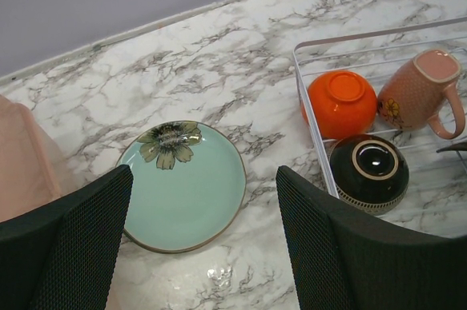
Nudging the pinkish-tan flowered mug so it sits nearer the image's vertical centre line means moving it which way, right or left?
left
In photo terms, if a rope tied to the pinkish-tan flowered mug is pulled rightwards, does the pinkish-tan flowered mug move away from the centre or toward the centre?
away from the centre
